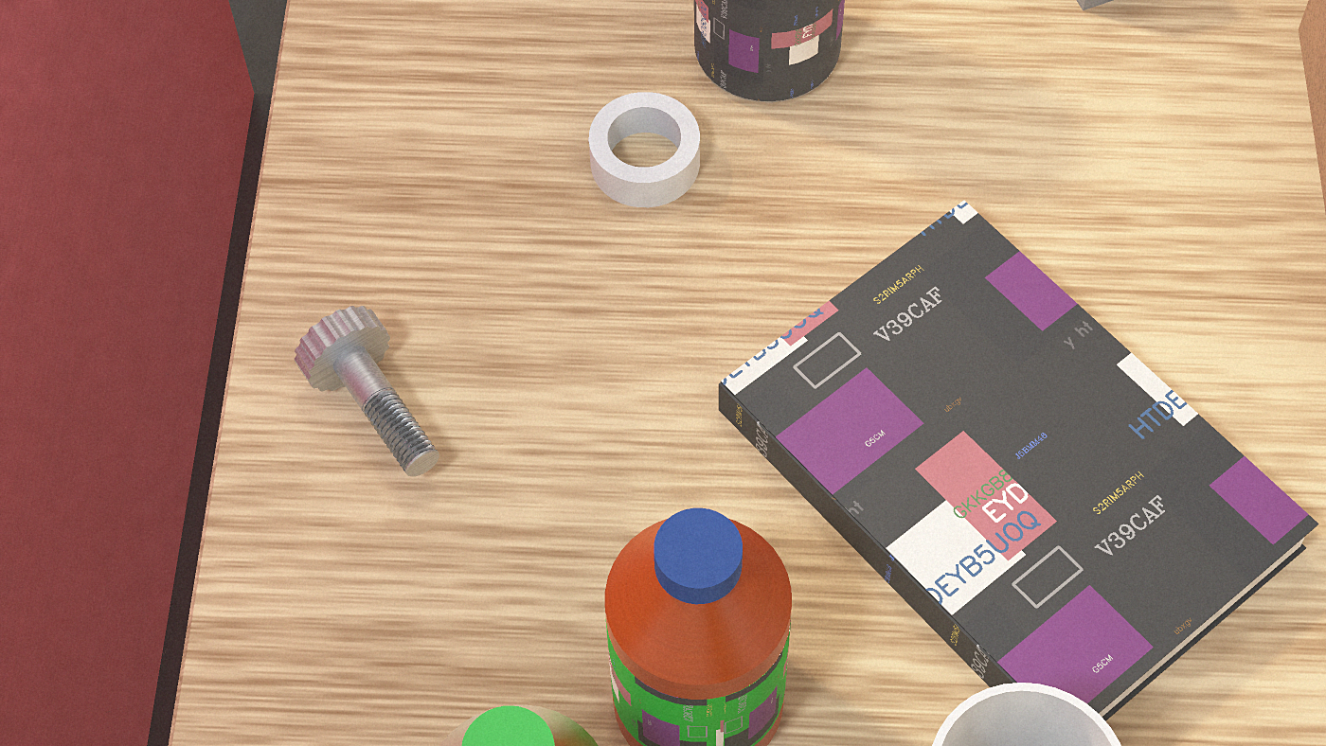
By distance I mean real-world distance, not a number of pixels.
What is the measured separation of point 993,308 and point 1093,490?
9.1cm

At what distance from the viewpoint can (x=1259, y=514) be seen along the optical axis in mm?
915

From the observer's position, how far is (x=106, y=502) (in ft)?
4.854

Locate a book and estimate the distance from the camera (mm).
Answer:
(1013, 468), 927 mm

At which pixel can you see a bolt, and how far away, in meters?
[355, 368], 0.949 meters

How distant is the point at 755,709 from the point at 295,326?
277mm

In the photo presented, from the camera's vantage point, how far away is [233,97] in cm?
180.2

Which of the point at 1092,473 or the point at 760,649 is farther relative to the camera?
the point at 1092,473

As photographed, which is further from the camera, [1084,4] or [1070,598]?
[1084,4]

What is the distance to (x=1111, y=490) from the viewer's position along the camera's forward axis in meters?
0.922

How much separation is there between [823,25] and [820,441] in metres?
0.191

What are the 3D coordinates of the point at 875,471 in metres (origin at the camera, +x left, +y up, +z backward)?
(-0.084, -0.039, -0.927)

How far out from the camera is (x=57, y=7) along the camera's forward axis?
134.1 centimetres

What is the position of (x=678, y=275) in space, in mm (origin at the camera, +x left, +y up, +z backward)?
(-7, 41, -1001)

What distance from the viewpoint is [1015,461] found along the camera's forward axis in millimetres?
929

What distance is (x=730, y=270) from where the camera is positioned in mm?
1002

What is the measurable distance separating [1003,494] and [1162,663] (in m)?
0.089

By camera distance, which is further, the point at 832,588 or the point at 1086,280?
the point at 1086,280

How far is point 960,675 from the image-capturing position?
90.8 centimetres
